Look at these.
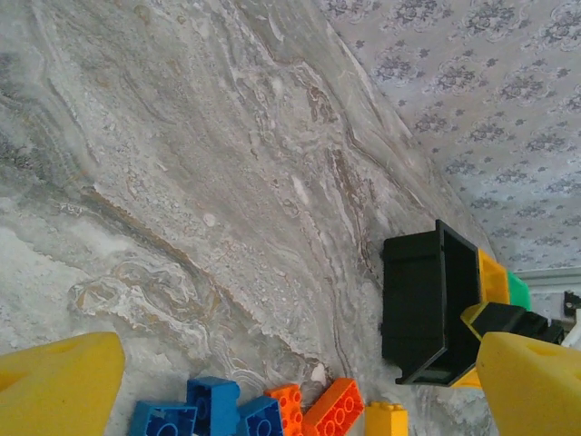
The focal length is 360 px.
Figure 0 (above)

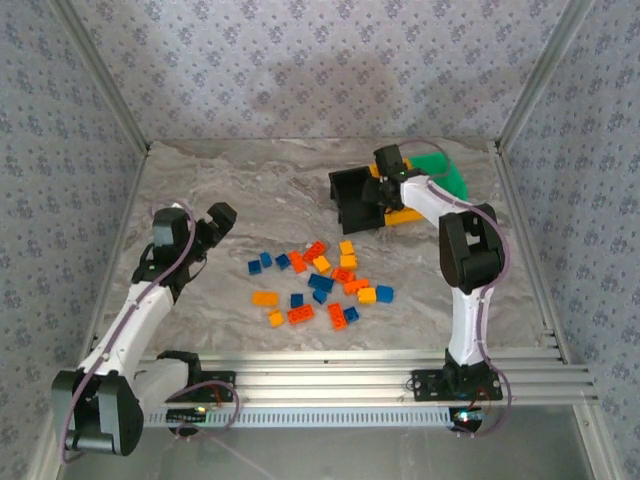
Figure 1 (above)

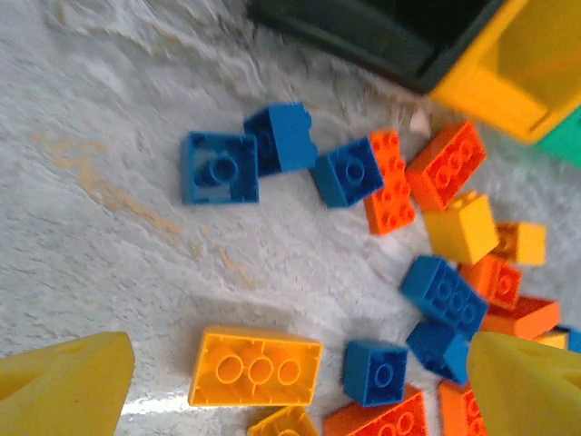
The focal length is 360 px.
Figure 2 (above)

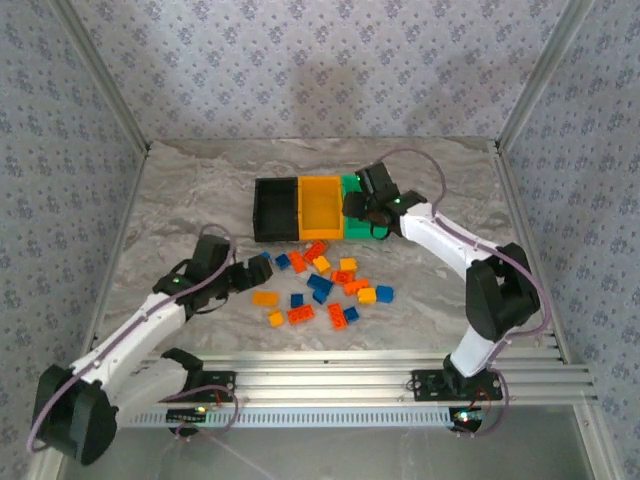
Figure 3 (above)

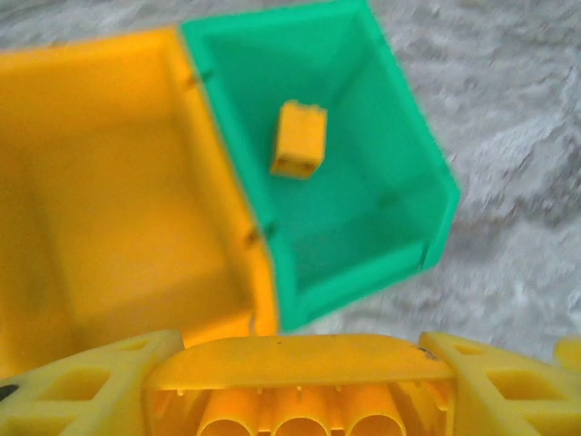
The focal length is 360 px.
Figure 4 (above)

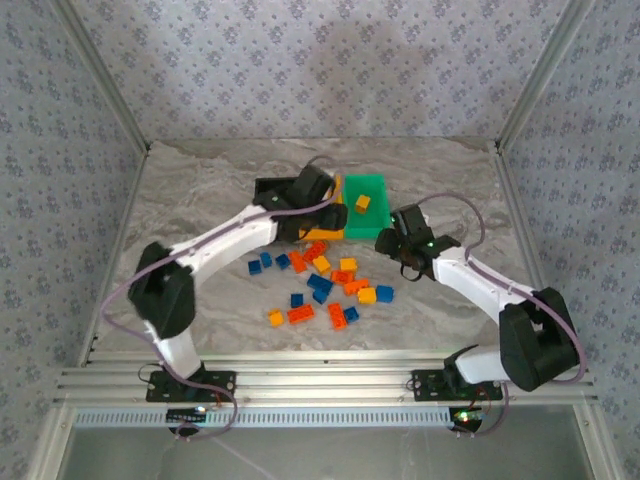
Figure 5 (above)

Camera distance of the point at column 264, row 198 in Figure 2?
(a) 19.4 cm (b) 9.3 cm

a

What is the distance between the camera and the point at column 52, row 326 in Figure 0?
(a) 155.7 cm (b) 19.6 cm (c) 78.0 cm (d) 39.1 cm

b

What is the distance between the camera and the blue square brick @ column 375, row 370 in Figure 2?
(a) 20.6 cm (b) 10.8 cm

a

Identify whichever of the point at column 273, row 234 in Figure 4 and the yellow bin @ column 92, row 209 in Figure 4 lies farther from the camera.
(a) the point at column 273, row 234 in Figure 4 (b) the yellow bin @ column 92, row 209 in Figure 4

b

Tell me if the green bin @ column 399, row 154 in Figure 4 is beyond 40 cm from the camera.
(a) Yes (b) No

b

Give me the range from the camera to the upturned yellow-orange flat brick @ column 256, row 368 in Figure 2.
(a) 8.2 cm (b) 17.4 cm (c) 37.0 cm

b

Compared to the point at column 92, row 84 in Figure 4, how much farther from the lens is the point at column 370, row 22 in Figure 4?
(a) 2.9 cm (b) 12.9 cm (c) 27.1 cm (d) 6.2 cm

a

